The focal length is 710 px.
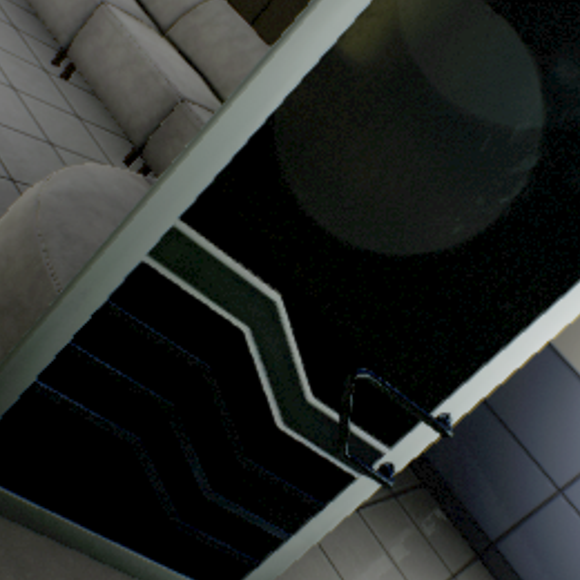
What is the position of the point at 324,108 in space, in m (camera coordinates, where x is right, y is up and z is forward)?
(0.08, 0.38, 1.50)

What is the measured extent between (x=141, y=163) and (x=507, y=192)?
362cm

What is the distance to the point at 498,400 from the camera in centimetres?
411

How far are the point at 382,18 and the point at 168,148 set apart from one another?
3114 millimetres

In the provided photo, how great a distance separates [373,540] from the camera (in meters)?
3.29

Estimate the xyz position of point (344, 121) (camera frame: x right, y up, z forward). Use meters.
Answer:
(0.12, 0.36, 1.52)

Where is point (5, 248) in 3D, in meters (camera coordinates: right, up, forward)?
(-0.78, 0.11, 2.00)

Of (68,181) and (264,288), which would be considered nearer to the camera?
(264,288)

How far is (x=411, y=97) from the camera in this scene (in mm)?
1510

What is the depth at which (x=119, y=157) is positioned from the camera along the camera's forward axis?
466cm

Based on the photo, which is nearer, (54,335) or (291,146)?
(291,146)

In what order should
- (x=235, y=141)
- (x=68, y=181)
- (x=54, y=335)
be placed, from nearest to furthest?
(x=235, y=141), (x=54, y=335), (x=68, y=181)

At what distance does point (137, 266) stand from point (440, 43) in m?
0.81

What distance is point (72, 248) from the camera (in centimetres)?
194

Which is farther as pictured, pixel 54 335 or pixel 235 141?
pixel 54 335

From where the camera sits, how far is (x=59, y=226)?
1.99 metres

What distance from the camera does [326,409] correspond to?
1868 mm

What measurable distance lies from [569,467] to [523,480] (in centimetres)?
27

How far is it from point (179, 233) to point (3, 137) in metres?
2.46

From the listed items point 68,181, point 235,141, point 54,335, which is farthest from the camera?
point 68,181

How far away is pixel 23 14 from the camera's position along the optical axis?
17.9 feet

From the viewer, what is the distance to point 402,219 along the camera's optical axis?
1.64 metres

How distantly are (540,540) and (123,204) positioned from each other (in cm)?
300
